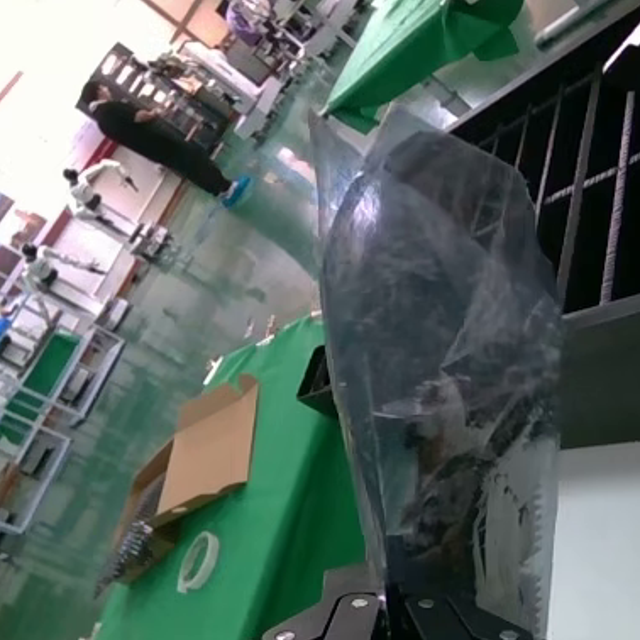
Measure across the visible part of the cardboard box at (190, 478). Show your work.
Real size ~ 44.0 cm
Edges: (121, 581), (256, 381)
Size in pixels = sqrt((256 - 121)**2 + (581 - 381)**2) = 241 px
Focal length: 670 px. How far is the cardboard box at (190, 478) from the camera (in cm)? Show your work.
Distance = focal length * real size / size in pixels = 670 * 44.0 / 241 = 122.3 cm
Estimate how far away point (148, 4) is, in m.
7.40
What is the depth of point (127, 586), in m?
1.22
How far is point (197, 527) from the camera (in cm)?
111.2
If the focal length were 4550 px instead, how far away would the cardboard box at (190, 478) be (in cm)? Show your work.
Distance = focal length * real size / size in pixels = 4550 * 44.0 / 241 = 830.7 cm
